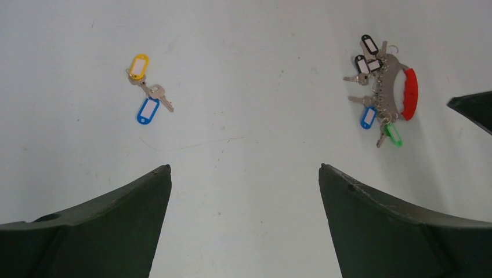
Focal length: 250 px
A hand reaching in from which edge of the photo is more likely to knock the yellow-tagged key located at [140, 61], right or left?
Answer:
left
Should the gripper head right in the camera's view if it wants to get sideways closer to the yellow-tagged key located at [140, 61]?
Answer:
no
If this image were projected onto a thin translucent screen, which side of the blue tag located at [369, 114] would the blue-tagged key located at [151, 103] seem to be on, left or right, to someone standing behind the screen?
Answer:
right
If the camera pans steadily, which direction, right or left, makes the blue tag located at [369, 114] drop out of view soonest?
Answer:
left
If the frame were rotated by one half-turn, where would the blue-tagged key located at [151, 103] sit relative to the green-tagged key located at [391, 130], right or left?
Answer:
right
